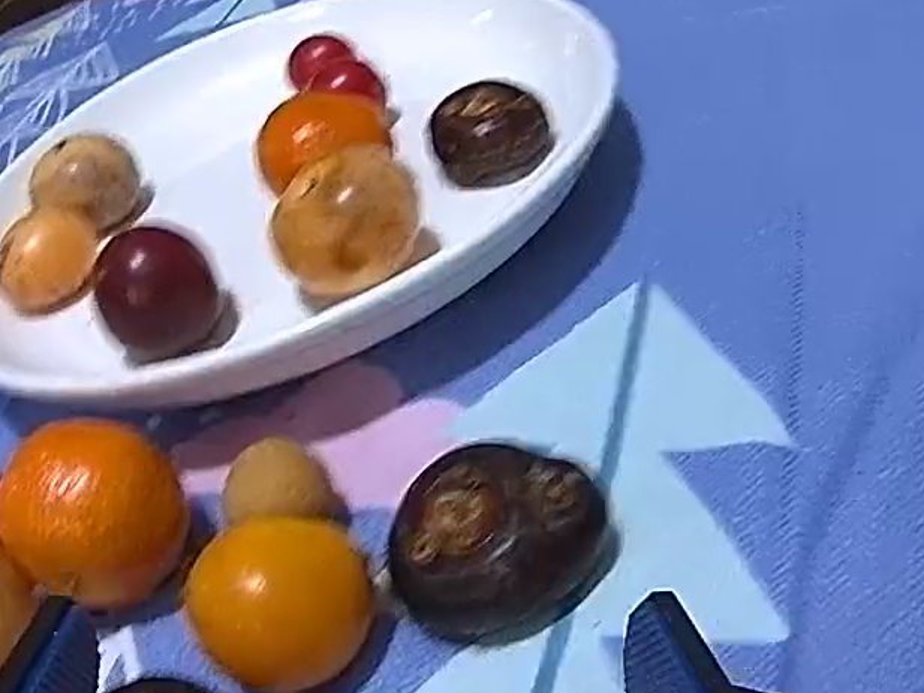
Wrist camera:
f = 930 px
Edge to edge, the dark brown fruit @ (505, 529) spans 4 cm.
From the lens, the dark brown fruit @ (505, 529) is about 18 cm away.
The distance between the lens and the smooth orange fruit @ (280, 603) is 17 cm.
